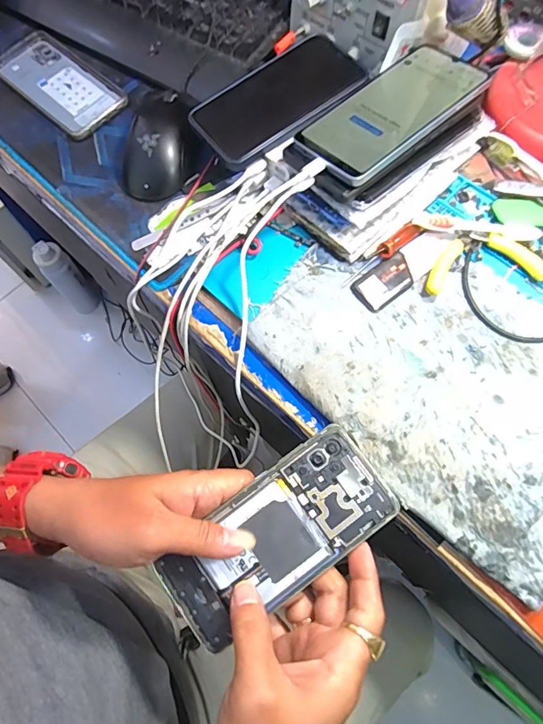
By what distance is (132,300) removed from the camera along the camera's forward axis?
1.384 ft

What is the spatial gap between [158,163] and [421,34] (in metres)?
0.259

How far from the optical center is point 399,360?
365 mm

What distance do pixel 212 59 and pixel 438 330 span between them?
368 millimetres

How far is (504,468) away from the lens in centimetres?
32.7

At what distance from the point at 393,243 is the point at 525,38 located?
0.872 ft

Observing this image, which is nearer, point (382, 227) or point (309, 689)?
point (309, 689)

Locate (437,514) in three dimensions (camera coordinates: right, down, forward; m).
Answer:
(0.119, 0.110, 0.318)

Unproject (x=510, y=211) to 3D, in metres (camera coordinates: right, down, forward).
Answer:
(0.214, -0.135, 0.408)

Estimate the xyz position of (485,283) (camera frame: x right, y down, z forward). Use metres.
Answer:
(0.182, -0.067, 0.385)

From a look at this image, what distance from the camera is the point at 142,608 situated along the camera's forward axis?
0.423 m

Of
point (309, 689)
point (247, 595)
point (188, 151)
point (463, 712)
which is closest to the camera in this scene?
point (309, 689)

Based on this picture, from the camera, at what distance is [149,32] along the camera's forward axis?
490 mm

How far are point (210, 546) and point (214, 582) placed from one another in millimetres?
32

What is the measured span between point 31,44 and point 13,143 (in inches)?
5.61

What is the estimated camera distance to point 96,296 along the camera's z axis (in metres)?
1.275

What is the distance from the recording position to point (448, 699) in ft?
3.285

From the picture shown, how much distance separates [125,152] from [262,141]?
151 mm

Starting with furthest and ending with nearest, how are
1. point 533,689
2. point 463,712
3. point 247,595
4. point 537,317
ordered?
point 463,712 > point 533,689 > point 537,317 > point 247,595

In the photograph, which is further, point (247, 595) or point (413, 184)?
point (413, 184)

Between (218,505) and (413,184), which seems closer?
(218,505)

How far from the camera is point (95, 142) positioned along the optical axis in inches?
18.23

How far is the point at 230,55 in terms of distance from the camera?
0.466 m
